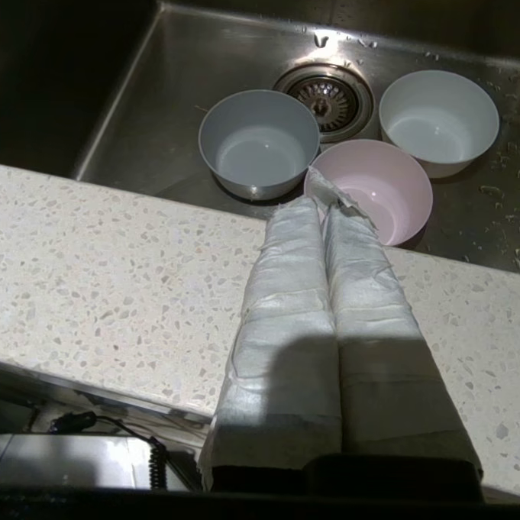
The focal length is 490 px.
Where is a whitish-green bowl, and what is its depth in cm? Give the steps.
Position in the image: (437, 120)
Edge pixels: (396, 79), (481, 154)
Size in pixels = √((481 - 396)² + (154 - 79)²) = 113 px
Real size ≈ 12.0 cm
Distance = focal length × real size / size in pixels = 490 × 12.0 / 113 = 52.0 cm
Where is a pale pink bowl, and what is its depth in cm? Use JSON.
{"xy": [377, 185], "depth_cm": 48.8}
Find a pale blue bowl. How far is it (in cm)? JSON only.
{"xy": [259, 142], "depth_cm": 53.0}
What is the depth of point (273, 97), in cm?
51.5
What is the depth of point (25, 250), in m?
0.228
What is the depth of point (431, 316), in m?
0.215
